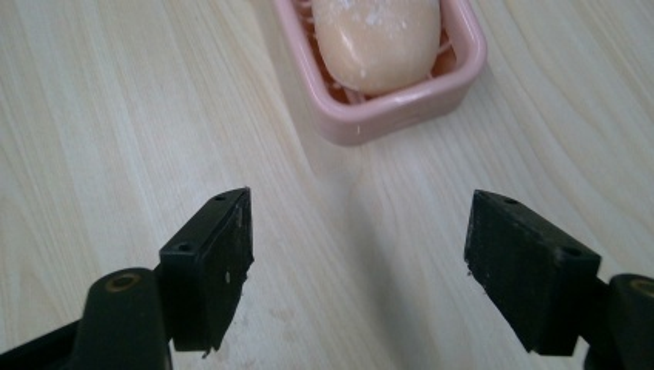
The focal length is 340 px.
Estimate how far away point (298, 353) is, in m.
0.164
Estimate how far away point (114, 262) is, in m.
0.175
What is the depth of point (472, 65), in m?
0.149
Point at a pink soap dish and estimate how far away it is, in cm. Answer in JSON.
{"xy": [357, 117], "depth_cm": 14.8}
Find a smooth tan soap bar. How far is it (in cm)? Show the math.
Position in the image: (378, 34)
Endpoints: (320, 47), (437, 47)
Apparent size = 437 - 320 = 117 px
Actual size ~ 5.2 cm
Depth = focal length * actual size / apparent size = 340 * 5.2 / 117 = 15.1 cm
